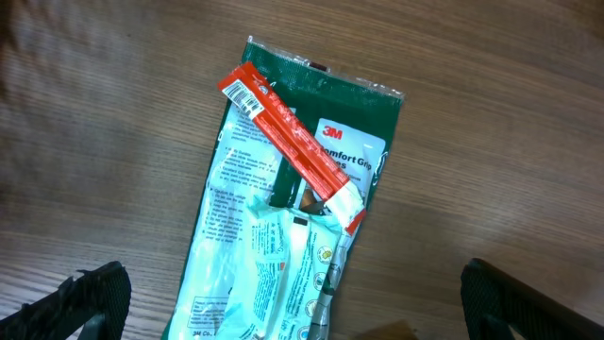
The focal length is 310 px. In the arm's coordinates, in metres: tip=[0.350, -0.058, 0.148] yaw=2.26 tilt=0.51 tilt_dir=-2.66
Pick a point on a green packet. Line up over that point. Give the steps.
Green packet: at (346, 108)
Going straight down, the gripper lands at: (281, 225)
Error right in the picture ≈ 0.055 m
Error up in the picture ≈ 0.093 m
Picture right, in the arm's axes = (cos(yaw), sin(yaw)) = (cos(2.26), sin(2.26)) = (-0.636, 0.772)
Picture up, in the arm's axes = (-sin(yaw), cos(yaw)) = (-0.772, -0.636)
Move = error right * picture right + error up * picture up = 0.055 * (-0.636, 0.772) + 0.093 * (-0.772, -0.636) = (-0.107, -0.017) m
New position = tip + move = (0.350, -0.058) + (-0.107, -0.017) = (0.243, -0.075) m
Distance to move = sqrt((-0.107)^2 + (-0.017)^2) = 0.108 m
Lined up already (within 0.02 m)? 0.108 >= 0.02, so no
